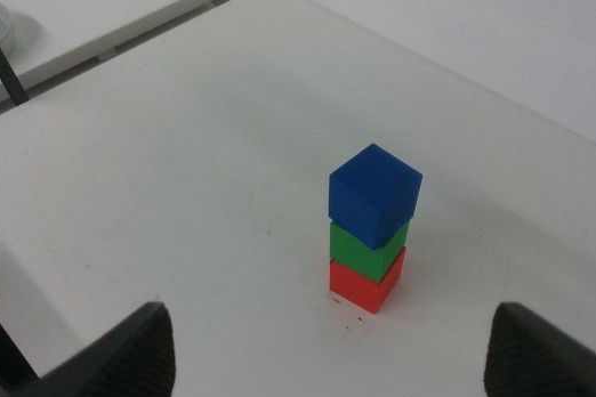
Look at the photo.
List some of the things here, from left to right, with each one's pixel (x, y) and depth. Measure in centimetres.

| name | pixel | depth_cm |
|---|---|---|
| green cube | [345, 248] | 42.4 |
| red cube | [368, 294] | 45.3 |
| blue cube | [372, 195] | 36.7 |

